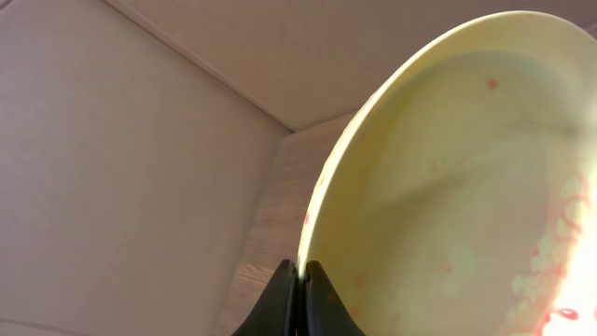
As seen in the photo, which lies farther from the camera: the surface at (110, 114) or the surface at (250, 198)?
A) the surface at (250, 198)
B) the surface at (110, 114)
A
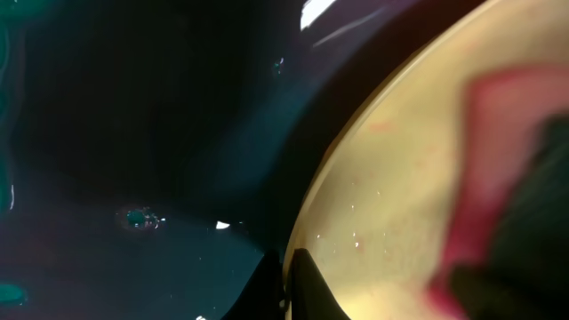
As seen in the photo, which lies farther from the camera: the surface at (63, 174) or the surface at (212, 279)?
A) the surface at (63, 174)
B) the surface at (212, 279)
B
